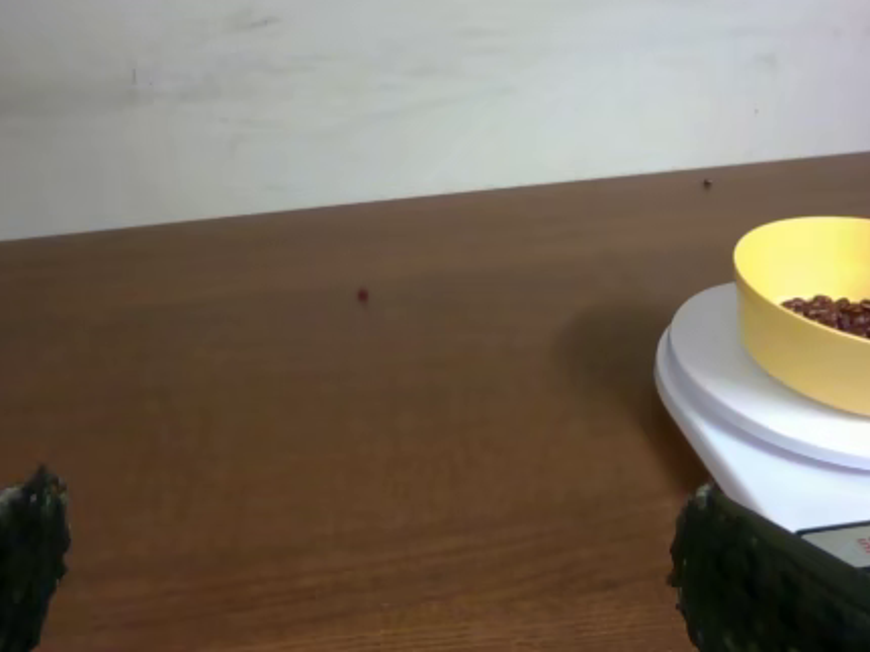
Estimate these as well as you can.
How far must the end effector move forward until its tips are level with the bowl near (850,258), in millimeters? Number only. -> 244
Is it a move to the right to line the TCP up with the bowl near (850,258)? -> yes
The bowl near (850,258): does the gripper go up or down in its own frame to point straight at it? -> down
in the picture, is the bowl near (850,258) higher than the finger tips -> yes
